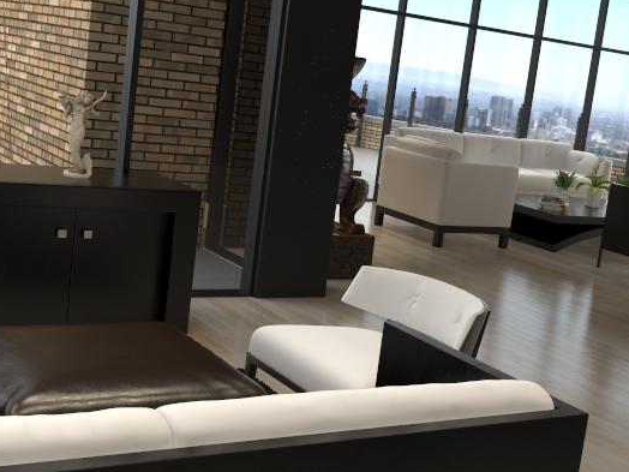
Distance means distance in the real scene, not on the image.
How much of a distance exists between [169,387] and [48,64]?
2.93 metres

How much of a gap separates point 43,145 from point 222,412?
3.96 metres

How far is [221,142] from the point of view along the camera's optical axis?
6224mm

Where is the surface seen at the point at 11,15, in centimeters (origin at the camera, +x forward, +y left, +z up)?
(551, 152, 111)

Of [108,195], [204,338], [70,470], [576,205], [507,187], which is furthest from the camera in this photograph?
[576,205]

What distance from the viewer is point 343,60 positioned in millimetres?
6395

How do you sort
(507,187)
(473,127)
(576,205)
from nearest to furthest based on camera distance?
(507,187), (576,205), (473,127)

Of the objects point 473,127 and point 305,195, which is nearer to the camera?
point 305,195

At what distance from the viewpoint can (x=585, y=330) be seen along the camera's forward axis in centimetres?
661

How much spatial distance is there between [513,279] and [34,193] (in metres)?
4.21

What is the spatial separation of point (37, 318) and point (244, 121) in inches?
69.9

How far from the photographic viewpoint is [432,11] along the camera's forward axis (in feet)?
37.9

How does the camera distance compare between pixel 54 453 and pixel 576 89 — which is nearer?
pixel 54 453

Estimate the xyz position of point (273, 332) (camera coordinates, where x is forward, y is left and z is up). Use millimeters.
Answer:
(4063, 155, -366)

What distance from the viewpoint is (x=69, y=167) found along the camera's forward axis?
5615 millimetres

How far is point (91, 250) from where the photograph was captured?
5.23m

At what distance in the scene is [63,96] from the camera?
17.1 ft

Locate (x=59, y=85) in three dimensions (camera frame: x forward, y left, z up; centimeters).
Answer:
(570, 133, 78)

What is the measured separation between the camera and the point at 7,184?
488 centimetres

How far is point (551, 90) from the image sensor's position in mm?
12623

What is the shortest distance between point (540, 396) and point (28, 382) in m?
1.49

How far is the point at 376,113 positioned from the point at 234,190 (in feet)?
17.5

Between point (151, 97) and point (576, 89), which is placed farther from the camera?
point (576, 89)
